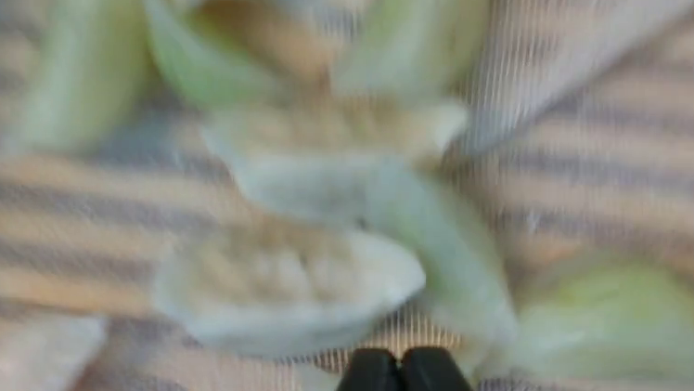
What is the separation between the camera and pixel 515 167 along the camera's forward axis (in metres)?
0.201

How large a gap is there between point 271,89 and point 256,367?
0.069m

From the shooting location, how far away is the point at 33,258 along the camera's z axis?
212mm

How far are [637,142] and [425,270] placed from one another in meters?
0.062

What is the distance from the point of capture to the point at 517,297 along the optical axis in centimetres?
19.7

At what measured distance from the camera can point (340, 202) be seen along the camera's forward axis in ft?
0.645

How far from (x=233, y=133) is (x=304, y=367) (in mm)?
60

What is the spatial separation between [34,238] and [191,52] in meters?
0.063

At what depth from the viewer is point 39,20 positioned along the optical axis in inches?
8.24

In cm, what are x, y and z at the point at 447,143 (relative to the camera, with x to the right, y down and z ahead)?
(2.4, -1.2, 19.6)

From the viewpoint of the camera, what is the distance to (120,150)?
213 millimetres

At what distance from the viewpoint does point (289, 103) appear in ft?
0.666

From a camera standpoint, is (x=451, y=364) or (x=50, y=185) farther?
(x=50, y=185)

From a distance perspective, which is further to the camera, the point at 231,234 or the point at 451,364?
the point at 231,234

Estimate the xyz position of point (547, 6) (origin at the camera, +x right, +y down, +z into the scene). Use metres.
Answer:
(0.049, -0.046, 0.205)

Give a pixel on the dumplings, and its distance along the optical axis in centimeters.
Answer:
(288, 290), 19.3 centimeters

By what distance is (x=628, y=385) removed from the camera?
0.200 m
